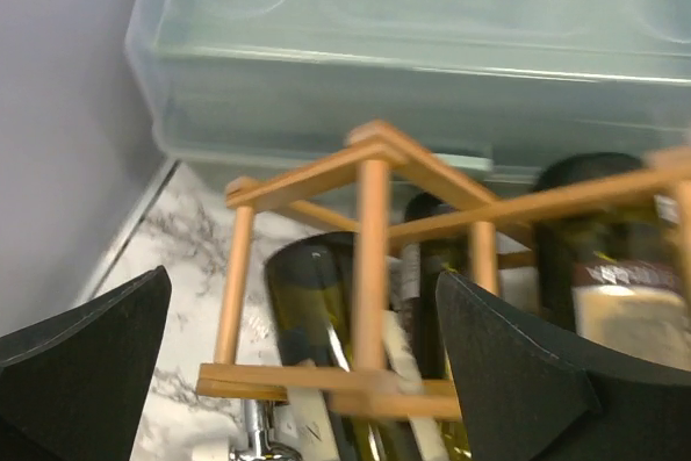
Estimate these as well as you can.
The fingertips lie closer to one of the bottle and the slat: the slat.
